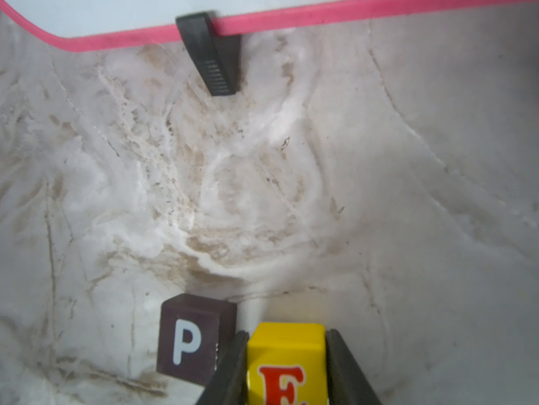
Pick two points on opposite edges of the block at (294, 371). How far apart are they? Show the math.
Actual size: about 2.5 cm
Edge pixels: (247, 371), (326, 371)
Size in pixels = 326 - 247 = 79 px
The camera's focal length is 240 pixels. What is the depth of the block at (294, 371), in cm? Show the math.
Depth = focal length * actual size / size in pixels = 240 * 2.5 / 79 = 7.6 cm
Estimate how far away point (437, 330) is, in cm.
8.9
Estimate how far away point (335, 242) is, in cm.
10.0
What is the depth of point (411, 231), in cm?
9.3
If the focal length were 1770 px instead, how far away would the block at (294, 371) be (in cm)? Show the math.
Depth = focal length * actual size / size in pixels = 1770 * 2.5 / 79 = 56.0 cm
